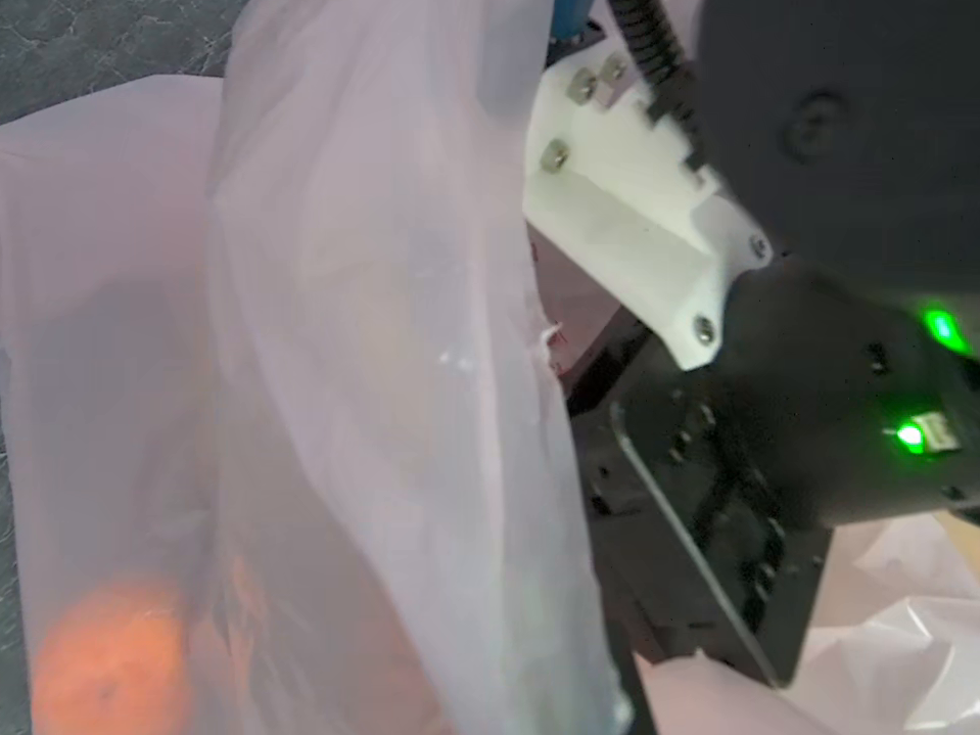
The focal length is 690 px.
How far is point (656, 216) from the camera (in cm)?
14.2
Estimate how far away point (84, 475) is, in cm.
27.9
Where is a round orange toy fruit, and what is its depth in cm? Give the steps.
Location: (108, 675)
Endpoints: (31, 685), (186, 666)
Size in the image = sqrt((186 - 31)^2 + (685 - 666)^2) = 156 px
Actual size ≈ 5.7 cm
Depth = focal length * actual size / size in the image = 690 * 5.7 / 156 = 25.2 cm
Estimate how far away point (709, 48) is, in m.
0.074
